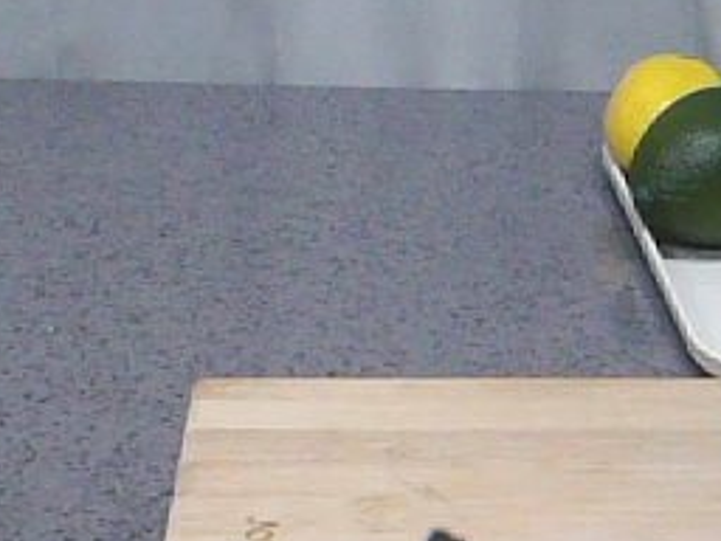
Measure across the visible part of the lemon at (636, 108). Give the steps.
Physical size ≈ 5.3 cm
Edges: (605, 135), (693, 60)
Size in pixels = √((693 − 605)² + (135 − 60)²) = 116 px
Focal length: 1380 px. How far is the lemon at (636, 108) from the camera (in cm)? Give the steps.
Depth = focal length × physical size / size in pixels = 1380 × 5.3 / 116 = 63.1 cm
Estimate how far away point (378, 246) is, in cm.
60.6
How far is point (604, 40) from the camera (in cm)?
79.6
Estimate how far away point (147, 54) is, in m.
0.790
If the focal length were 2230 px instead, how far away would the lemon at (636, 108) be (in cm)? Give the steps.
Depth = focal length × physical size / size in pixels = 2230 × 5.3 / 116 = 101.9 cm
